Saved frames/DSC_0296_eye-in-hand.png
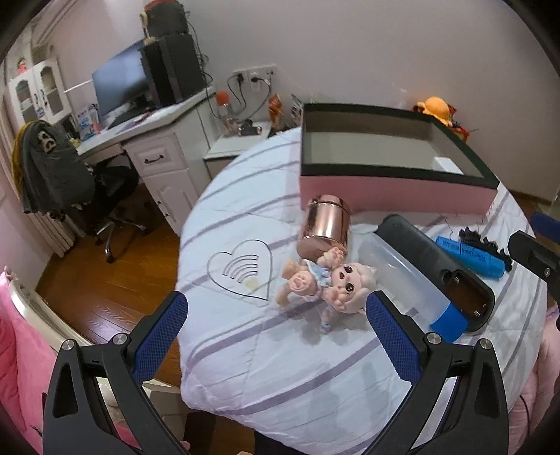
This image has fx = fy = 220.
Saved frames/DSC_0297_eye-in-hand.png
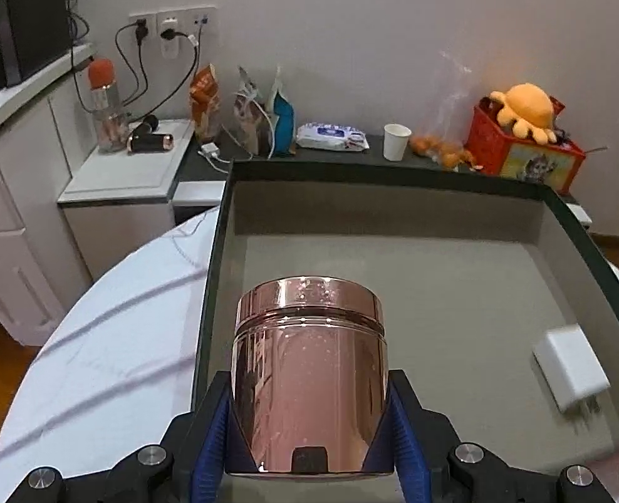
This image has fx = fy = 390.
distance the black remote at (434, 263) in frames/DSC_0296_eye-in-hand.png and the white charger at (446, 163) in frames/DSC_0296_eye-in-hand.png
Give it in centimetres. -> Approximately 19.8 cm
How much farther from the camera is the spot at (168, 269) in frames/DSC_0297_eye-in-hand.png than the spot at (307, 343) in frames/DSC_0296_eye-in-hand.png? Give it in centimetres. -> 12.6 cm
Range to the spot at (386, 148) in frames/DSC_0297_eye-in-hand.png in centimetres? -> Approximately 103.8 cm
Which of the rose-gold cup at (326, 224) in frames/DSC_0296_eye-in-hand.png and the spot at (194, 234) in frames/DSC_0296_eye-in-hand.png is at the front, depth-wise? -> The rose-gold cup at (326, 224) in frames/DSC_0296_eye-in-hand.png
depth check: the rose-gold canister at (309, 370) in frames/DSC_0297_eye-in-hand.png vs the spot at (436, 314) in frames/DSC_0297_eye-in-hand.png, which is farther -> The spot at (436, 314) in frames/DSC_0297_eye-in-hand.png
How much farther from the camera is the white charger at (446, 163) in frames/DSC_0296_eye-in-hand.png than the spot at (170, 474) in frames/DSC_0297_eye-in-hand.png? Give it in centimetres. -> 17.3 cm
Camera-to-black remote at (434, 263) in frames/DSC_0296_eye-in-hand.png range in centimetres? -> Approximately 15.5 cm
